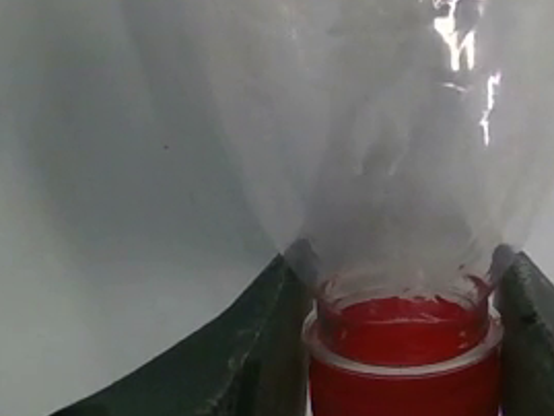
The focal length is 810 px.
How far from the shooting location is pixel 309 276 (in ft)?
0.41

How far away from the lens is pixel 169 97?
148mm

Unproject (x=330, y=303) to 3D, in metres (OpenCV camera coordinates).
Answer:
(0.008, 0.014, 0.122)

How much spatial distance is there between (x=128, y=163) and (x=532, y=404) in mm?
94

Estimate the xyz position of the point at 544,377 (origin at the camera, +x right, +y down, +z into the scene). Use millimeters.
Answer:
(29, 19, 85)

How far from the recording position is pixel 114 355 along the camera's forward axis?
15.8 cm

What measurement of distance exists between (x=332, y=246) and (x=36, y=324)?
64mm

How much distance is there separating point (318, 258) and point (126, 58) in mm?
52

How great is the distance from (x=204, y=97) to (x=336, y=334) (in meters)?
0.05

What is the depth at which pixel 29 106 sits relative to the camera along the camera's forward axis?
0.485 feet

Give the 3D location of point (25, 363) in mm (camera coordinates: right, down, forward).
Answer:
(-45, 28, 158)

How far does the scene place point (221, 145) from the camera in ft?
0.49

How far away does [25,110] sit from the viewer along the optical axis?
14.8 cm

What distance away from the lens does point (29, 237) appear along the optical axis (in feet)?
0.50

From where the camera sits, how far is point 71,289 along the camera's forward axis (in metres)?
0.15

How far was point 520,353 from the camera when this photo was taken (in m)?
0.09

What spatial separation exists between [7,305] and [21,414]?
0.84 inches
